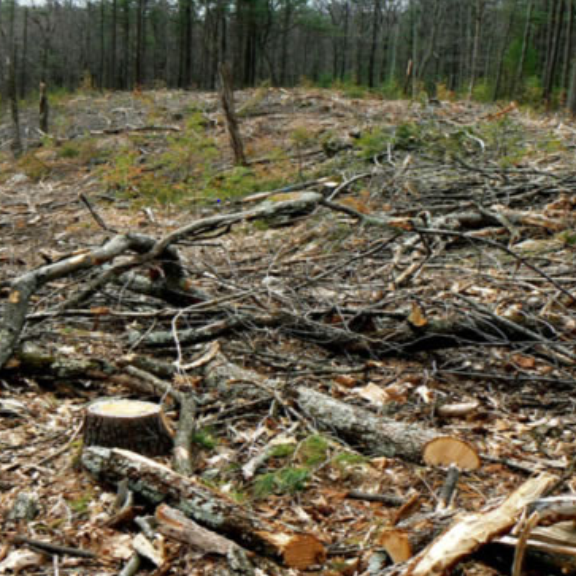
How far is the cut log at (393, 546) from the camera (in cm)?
233.0
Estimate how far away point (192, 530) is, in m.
2.566
